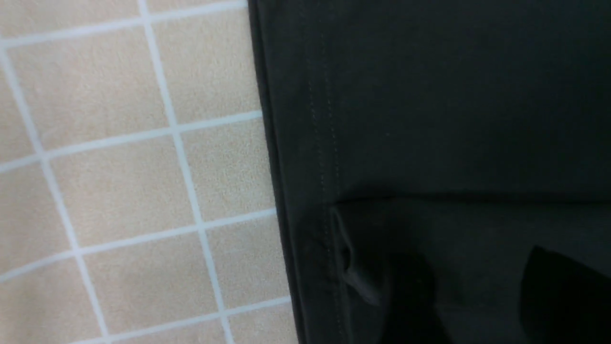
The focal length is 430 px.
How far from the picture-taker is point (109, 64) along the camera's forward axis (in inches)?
5.92

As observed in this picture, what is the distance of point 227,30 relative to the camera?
5.99 inches

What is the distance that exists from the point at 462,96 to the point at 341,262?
0.08 metres

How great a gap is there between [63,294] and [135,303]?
2.7cm

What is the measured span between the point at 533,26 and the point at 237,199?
126 millimetres

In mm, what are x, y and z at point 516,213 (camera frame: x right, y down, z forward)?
(82, 14, 169)

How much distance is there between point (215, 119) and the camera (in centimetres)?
15.9

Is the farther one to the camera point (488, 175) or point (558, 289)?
point (488, 175)

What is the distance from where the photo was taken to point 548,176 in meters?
0.17

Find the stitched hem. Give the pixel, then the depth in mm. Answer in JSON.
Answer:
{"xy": [325, 143], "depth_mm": 161}

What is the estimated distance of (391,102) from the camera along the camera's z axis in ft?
0.52

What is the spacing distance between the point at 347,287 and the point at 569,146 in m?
0.10

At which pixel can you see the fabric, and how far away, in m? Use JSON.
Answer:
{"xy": [481, 306], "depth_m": 0.166}

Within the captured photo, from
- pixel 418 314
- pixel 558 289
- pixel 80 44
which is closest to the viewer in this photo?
pixel 418 314

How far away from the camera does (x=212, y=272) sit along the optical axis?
0.568 feet

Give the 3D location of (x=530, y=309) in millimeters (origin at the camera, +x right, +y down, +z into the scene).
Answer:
(59, 35, 115)

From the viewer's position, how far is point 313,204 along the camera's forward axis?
16.6 cm

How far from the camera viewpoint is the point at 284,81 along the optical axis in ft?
0.51

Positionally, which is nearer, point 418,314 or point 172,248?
point 418,314
